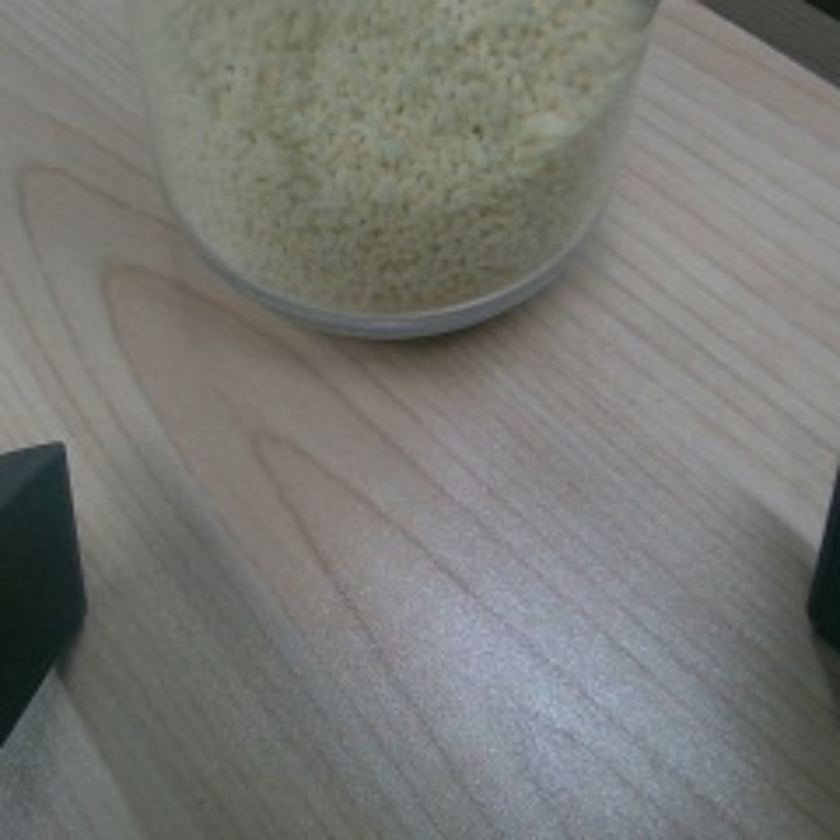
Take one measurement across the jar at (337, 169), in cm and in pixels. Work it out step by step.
True span ≈ 6.0 cm
Opposite edges: (162, 169), (596, 169)
Span in the image = 596 - 162 = 434 px
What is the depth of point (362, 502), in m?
0.112
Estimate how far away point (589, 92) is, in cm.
9.4
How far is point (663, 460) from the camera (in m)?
0.115
